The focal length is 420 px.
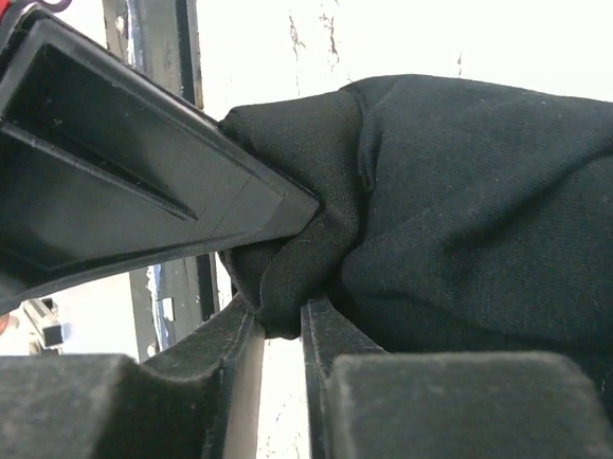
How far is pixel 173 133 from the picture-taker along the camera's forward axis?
0.351 ft

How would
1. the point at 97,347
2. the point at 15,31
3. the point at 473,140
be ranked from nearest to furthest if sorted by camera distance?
the point at 15,31
the point at 473,140
the point at 97,347

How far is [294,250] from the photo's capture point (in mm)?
128

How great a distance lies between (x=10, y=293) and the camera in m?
0.102

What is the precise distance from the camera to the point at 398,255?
11.4cm

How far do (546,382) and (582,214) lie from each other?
6.5cm

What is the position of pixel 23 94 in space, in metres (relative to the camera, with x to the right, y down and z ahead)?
(-0.060, -0.028, 0.086)

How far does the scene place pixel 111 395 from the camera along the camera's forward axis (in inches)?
1.47

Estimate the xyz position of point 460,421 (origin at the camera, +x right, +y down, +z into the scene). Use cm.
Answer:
(1.1, 1.4, 3.1)

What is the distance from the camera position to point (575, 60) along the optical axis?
9.0 cm

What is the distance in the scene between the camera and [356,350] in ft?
0.265

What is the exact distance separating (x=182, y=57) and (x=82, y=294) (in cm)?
37.2

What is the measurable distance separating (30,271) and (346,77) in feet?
0.367

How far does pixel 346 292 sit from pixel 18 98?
0.100m

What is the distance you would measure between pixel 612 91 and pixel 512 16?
30 mm

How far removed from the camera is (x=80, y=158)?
0.097 meters

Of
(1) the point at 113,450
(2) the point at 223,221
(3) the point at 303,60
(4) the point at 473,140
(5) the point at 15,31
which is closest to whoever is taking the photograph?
(1) the point at 113,450

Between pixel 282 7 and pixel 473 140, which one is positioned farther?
pixel 282 7

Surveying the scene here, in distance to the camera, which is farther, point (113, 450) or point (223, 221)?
point (223, 221)

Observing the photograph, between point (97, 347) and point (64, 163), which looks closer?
point (64, 163)

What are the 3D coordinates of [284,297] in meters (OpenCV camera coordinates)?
(-0.007, 0.020, 0.124)

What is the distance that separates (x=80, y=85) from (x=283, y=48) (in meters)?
0.093

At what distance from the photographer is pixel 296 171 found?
12.2 cm
